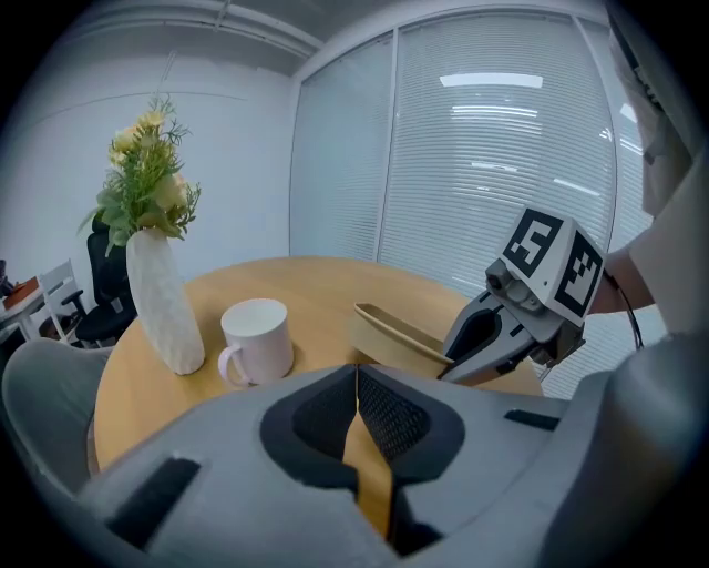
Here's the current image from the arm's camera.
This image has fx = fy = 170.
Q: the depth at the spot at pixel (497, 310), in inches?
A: 5.8 inches
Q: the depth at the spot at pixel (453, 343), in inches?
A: 6.8 inches
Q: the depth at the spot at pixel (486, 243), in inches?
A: 24.2 inches
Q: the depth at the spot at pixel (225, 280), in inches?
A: 18.6 inches
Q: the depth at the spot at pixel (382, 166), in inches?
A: 32.9 inches
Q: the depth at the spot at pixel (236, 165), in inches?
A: 46.4 inches
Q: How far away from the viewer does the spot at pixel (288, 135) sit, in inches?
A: 50.9 inches
